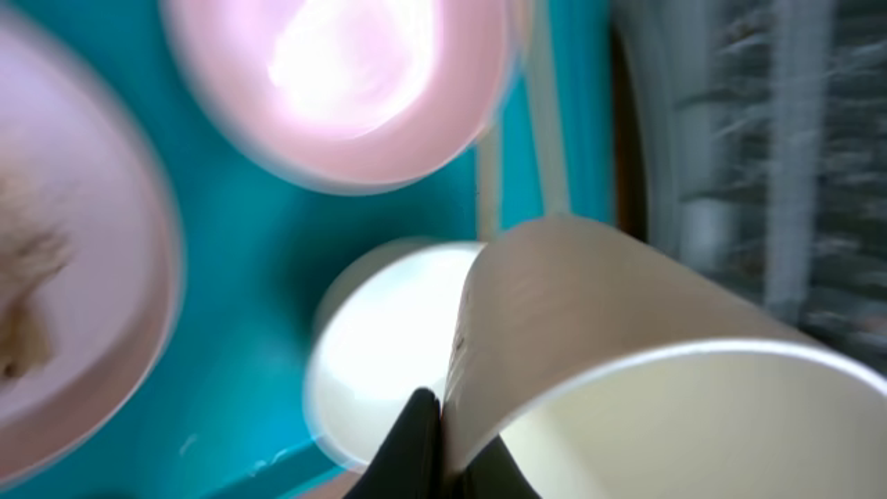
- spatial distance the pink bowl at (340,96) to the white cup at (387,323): 113 mm
